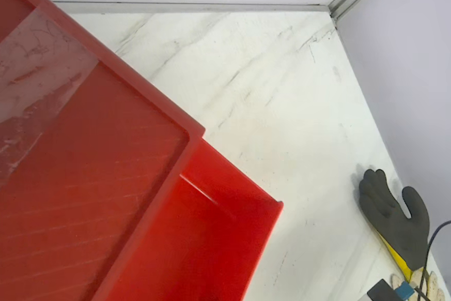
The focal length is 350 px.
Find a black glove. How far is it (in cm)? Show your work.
Pixel: (404, 232)
Edges: (369, 169), (425, 257)
Size in pixels = sqrt((425 - 369)^2 + (257 - 169)^2) = 104 px
True size: about 18.1 cm
Depth = focal length * true size / size in pixels = 350 * 18.1 / 104 = 60.9 cm
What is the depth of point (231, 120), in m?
0.54
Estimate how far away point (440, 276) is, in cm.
67.0
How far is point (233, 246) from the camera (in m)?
0.28
